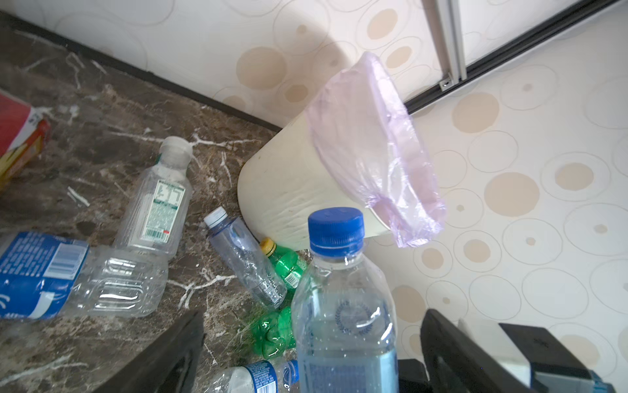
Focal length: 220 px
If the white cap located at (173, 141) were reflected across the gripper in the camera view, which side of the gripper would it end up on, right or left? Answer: right
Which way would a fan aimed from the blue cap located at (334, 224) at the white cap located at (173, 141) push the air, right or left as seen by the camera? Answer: left
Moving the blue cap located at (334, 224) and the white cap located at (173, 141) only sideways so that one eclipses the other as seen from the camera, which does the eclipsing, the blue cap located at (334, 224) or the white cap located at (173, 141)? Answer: the blue cap
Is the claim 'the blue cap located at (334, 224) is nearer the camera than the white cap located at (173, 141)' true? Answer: yes
